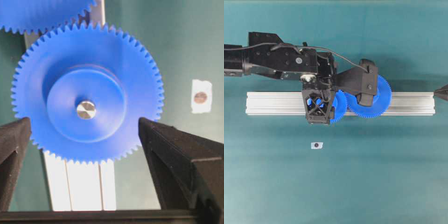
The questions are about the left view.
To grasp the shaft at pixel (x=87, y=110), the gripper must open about 12 millimetres.
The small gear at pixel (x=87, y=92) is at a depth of 184 millimetres.
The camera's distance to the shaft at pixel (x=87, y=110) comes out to 184 millimetres.
